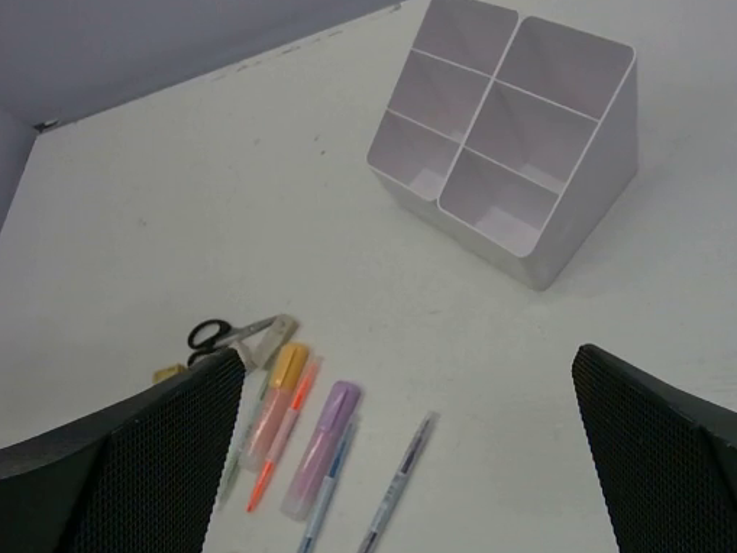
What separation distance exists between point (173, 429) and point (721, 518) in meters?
0.09

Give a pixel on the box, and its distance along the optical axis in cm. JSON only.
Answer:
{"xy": [508, 131], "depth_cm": 46.4}

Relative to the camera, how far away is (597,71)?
1.290 ft

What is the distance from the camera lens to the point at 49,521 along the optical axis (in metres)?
0.07

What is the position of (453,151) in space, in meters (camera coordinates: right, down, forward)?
(0.071, -0.104, 0.469)

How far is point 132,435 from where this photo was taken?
0.309 feet

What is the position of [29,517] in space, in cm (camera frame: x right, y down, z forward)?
(-4.0, 2.9, 7.0)

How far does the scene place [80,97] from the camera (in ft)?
3.12

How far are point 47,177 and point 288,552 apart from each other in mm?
722

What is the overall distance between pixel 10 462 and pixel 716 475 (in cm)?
9.7

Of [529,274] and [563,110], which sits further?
[529,274]

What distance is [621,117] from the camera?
0.39m

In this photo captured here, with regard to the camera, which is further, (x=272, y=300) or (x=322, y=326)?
(x=272, y=300)

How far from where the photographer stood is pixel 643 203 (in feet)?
1.48

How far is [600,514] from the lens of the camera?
0.37 metres

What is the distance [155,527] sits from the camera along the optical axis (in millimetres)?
101

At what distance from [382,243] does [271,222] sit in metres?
0.15

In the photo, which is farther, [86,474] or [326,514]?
[326,514]
